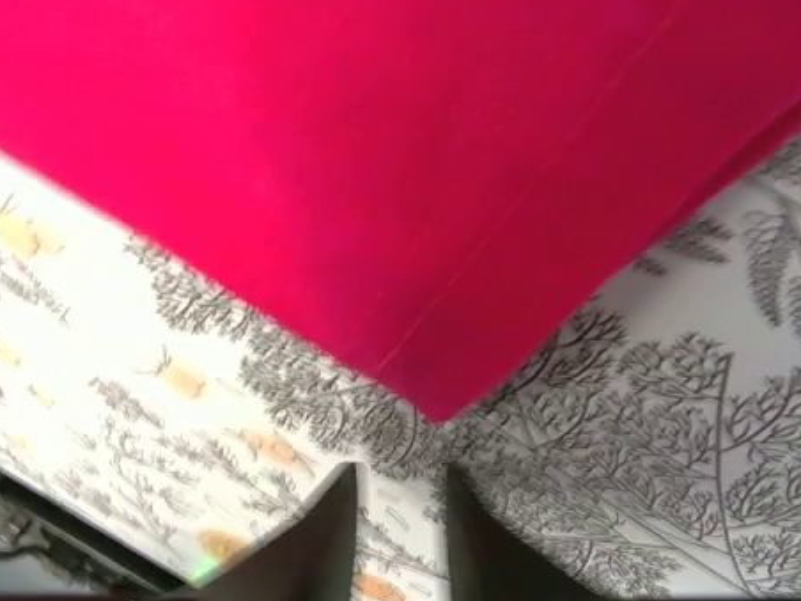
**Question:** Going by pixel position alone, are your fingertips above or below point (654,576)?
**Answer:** Above

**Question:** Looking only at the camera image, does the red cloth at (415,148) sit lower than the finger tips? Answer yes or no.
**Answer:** No

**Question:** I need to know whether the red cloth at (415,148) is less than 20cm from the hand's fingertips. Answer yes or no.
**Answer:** Yes

